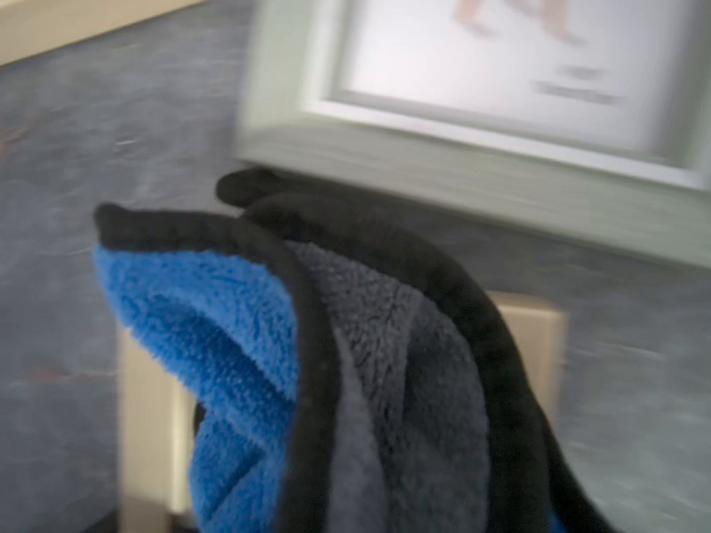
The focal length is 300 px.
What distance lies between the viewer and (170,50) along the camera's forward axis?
12.1 centimetres

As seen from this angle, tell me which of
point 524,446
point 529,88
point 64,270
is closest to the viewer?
point 524,446

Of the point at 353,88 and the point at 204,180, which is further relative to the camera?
the point at 204,180

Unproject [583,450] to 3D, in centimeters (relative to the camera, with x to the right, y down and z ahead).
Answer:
(7.9, 5.9, 9.9)

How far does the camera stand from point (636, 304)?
0.298 feet

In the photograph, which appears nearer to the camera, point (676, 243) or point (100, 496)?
point (676, 243)

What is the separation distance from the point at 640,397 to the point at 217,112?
17.8 cm

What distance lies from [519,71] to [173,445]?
161mm

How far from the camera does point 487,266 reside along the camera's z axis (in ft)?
0.330

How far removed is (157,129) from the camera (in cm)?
12.6

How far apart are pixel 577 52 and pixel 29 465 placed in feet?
0.924

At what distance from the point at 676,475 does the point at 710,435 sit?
0.054ft

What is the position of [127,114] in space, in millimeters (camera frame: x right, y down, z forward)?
(-93, -58, 129)

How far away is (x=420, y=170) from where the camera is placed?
0.086m

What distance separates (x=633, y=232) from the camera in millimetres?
78

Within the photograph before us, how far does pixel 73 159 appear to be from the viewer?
0.137 meters

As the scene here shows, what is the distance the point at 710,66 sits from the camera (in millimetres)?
76

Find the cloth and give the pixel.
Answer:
(225, 345)
